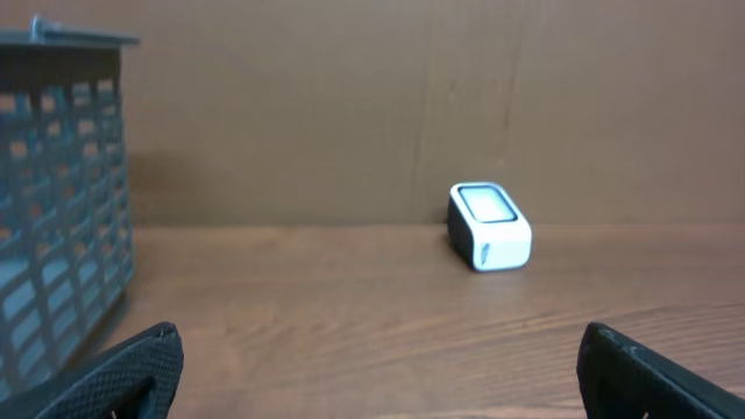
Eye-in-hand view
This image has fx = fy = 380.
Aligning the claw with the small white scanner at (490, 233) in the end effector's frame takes 0.16 m to the right and 0.18 m down.
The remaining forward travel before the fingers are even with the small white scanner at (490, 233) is 0.37 m.
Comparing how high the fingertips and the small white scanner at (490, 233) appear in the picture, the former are lower.
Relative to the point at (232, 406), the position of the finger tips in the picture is higher.
